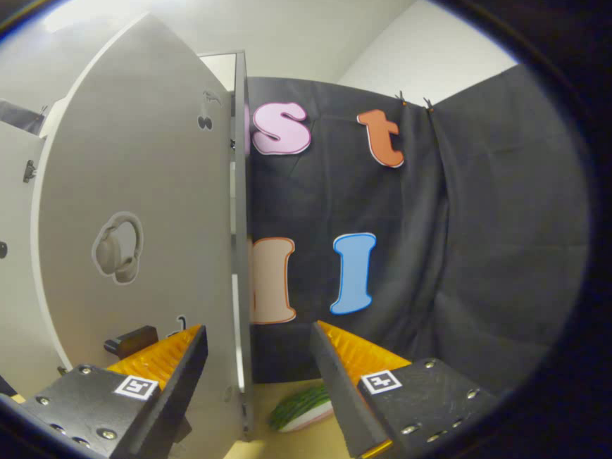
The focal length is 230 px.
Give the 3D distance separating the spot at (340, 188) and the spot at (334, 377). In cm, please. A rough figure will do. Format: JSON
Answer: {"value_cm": 67}
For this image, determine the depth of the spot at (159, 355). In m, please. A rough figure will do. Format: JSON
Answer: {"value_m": 0.08}
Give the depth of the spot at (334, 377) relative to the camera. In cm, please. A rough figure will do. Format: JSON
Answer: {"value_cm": 9}
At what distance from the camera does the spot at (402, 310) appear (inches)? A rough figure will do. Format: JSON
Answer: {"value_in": 31}
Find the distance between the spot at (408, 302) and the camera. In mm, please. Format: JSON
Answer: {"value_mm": 794}
